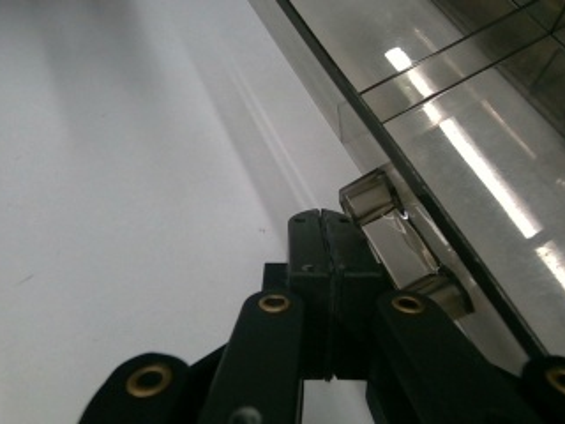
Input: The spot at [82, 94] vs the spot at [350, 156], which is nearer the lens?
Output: The spot at [350, 156].
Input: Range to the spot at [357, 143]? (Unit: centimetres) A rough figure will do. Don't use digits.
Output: Fourteen centimetres.
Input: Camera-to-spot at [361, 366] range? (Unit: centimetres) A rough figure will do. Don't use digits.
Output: Seven centimetres.
